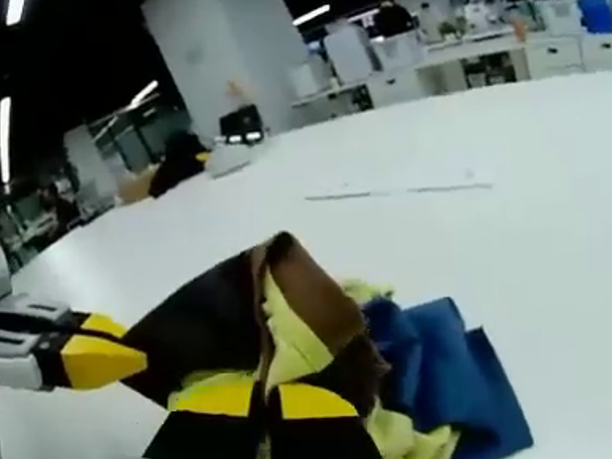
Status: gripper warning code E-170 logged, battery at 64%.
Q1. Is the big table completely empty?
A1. No, there is a pile of crumpled cloth on it.

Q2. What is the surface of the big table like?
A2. It is plain white and looks smooth, with a thin dark line or strip toward the far side.

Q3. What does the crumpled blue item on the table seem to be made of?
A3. It seems to be made of fabric.

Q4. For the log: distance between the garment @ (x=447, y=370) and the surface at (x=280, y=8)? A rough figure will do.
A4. 4080 mm.

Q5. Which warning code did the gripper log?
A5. E-170

